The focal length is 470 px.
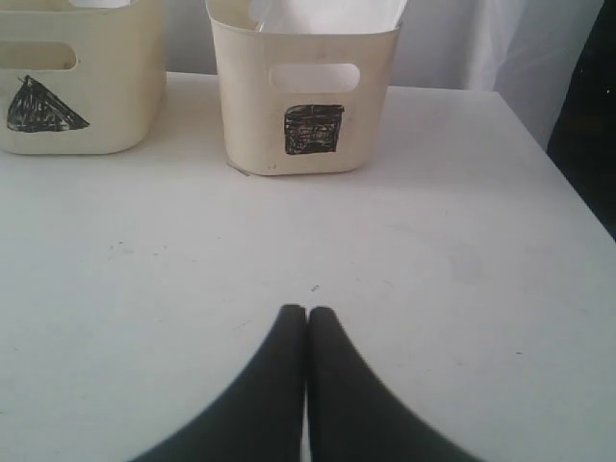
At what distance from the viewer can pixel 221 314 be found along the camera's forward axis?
34.6 centimetres

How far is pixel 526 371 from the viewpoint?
0.314 metres

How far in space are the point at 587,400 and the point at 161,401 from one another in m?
0.262

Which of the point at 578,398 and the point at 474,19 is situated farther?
the point at 474,19

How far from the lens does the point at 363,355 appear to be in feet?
1.049

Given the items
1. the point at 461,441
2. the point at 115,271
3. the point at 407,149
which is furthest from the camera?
the point at 407,149

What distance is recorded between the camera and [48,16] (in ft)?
1.307

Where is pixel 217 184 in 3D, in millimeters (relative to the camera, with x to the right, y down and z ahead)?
(-93, -28, 489)

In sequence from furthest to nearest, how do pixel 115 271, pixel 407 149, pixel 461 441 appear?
1. pixel 407 149
2. pixel 115 271
3. pixel 461 441

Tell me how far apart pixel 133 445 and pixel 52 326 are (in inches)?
4.58

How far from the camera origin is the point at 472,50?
77.6 centimetres

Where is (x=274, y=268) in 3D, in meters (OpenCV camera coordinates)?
(-0.026, 0.046, 0.389)

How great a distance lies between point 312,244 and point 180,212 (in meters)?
0.132

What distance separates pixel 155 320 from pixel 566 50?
73.9 centimetres

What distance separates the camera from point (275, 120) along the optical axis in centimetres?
45.0

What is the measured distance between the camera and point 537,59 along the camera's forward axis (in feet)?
2.501

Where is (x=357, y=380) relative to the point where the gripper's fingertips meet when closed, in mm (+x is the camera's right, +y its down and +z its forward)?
(9, -3, -38)

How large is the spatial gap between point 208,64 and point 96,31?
362 millimetres

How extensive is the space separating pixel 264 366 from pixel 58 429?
24.9 cm

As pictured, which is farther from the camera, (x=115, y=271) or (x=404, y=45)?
(x=404, y=45)

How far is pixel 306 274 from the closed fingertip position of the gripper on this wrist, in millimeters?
263

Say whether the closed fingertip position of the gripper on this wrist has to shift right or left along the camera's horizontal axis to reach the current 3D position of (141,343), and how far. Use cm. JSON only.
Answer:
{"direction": "left", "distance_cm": 11.2}

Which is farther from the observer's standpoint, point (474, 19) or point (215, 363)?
point (474, 19)

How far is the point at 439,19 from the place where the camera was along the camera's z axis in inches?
29.29

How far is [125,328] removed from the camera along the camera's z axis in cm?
33.4

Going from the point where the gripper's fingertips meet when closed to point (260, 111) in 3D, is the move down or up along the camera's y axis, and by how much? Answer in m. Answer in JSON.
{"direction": "up", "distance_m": 0.126}

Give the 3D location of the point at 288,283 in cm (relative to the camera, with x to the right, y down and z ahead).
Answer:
(-1.5, 5.7, 37.4)
